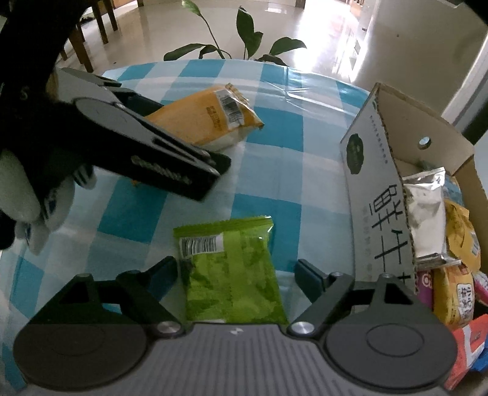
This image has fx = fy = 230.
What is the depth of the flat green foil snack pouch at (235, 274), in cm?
14.2
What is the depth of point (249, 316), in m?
0.12
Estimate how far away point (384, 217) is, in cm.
12.8
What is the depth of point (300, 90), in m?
0.25
